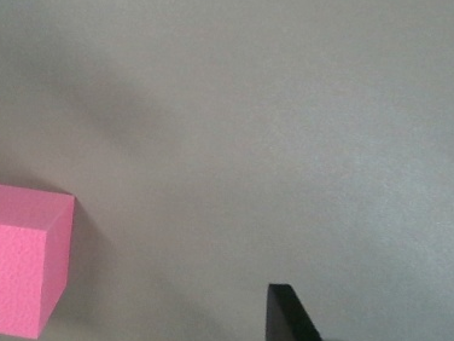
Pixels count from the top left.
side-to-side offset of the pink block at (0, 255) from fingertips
69 mm left
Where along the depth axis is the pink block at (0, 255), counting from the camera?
233 mm
